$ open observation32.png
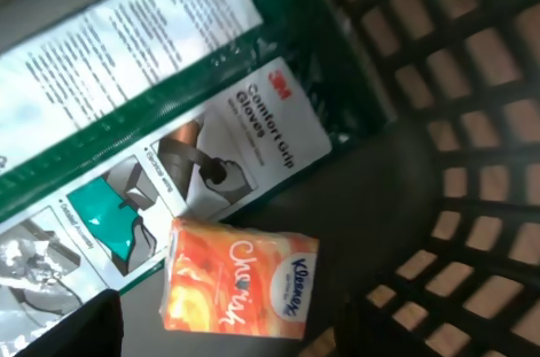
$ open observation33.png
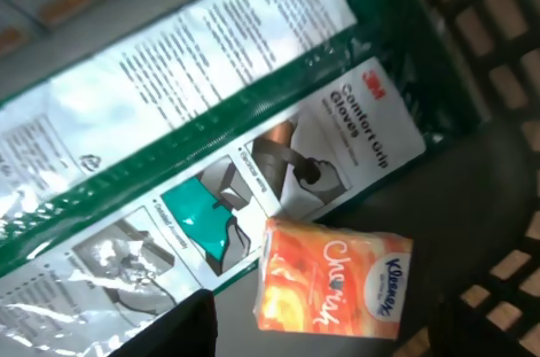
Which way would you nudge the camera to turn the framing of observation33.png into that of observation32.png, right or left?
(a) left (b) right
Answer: b
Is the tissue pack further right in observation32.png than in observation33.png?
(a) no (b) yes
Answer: a
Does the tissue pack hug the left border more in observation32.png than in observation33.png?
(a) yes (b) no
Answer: a
